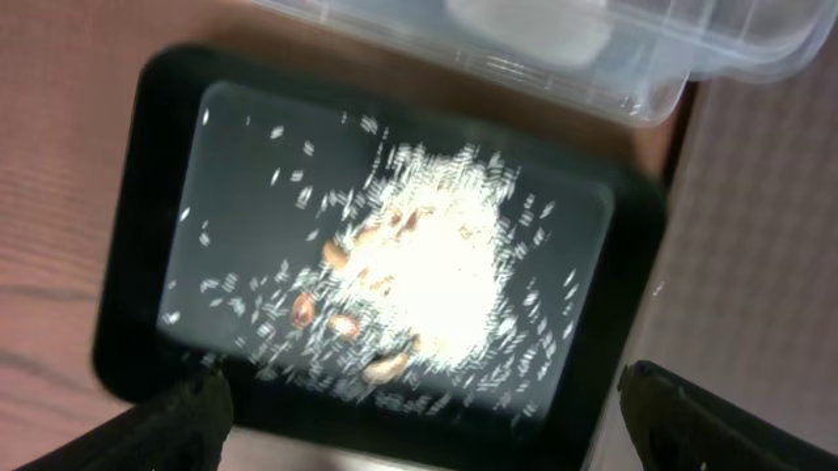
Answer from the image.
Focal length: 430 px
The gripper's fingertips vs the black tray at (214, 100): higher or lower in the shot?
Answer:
lower
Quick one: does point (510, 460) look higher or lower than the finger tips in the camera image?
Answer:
lower
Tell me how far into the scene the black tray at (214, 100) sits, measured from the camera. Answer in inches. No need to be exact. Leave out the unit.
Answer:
9
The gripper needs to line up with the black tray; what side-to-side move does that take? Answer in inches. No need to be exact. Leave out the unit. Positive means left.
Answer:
+5
